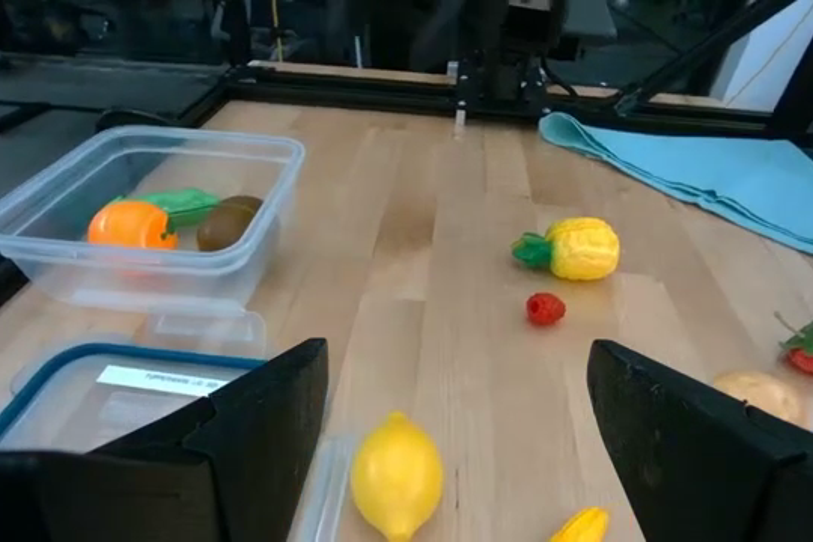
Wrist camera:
Prompt: What left/right and up/down correction puts the lemon at (398, 464) dead ahead of the jaws?
Response: 0.7 in to the left and 3.7 in down.

Prompt: What left/right and up/down correction puts the tupperware at (139, 160) dead ahead of the jaws?
Response: 9.6 in to the left and 0.3 in up.

Prompt: Horizontal alignment with the kiwi at (223, 226) requires moving which way, left or right?
Response: It's left for the kiwi at (223, 226).

Prompt: Moving forward 7 in along where it's aimed, does the hand stay short of the tupperware at (139, 160)? (yes/no)
Response: yes

